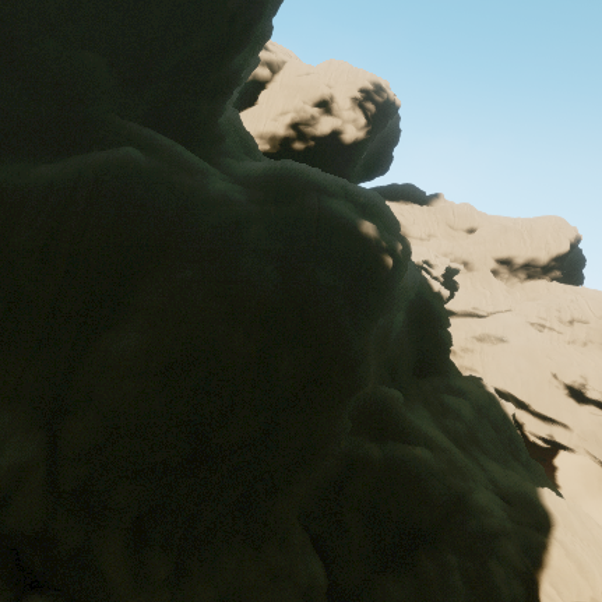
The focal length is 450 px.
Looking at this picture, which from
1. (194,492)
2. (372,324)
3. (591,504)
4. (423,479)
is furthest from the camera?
(591,504)

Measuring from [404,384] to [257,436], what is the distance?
2051 centimetres

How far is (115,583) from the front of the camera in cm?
1792

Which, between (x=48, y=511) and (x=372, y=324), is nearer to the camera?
(x=48, y=511)

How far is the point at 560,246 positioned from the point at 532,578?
69544 mm

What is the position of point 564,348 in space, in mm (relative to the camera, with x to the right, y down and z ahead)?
(34618, 5899, 65492)

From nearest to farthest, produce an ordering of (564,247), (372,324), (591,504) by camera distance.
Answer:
(372,324) → (591,504) → (564,247)

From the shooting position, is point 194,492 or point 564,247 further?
point 564,247

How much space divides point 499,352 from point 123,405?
194 ft

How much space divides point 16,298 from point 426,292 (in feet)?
110

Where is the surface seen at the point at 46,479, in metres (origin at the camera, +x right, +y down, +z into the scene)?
(-10.33, 7.19, 17.56)

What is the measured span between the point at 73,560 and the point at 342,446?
16.1m

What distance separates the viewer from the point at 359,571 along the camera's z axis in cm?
2559

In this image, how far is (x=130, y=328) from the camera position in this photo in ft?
67.0

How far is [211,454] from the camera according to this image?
1966cm

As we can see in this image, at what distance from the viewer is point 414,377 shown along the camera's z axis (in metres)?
40.6

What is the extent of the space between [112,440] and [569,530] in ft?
78.9

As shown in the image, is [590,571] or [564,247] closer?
[590,571]

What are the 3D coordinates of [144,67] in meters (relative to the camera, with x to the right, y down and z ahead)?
(-10.25, -15.32, 27.05)

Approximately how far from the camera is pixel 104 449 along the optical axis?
18.1 metres

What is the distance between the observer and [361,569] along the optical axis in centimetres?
2567

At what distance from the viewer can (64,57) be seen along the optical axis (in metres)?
22.2

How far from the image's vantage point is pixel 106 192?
852 inches
